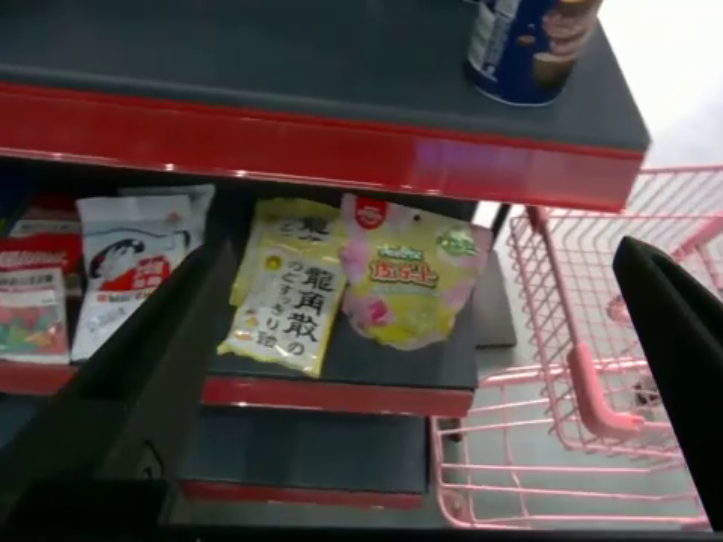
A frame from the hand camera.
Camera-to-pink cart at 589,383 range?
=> 0.419 m
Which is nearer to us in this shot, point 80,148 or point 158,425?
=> point 158,425
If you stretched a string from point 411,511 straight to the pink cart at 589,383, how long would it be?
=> 0.711 m
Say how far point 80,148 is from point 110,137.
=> 0.020 m
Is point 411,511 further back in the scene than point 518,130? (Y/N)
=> Y
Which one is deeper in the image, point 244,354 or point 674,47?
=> point 674,47
